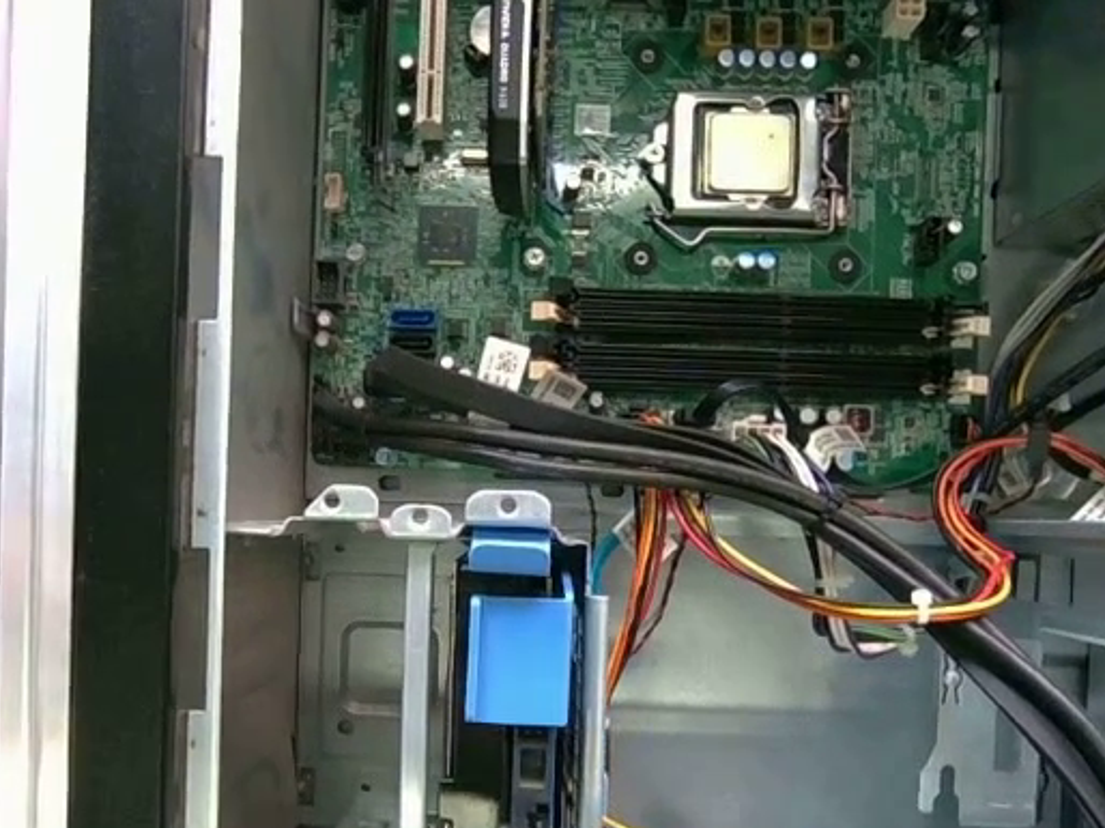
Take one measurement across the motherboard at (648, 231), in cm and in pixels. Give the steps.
Physical size ≈ 24.6 cm
Edges: (316, 219), (980, 243)
Size in the image = sqrt((980 - 316)^2 + (243 - 219)^2) = 664 px
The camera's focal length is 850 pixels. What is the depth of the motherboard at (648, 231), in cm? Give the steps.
Depth = focal length * physical size / size in the image = 850 * 24.6 / 664 = 31.5 cm
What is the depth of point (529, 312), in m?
0.31
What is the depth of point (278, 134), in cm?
27.2
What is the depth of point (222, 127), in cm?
16.5
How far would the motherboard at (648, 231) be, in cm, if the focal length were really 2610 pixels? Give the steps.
Depth = focal length * physical size / size in the image = 2610 * 24.6 / 664 = 96.7 cm
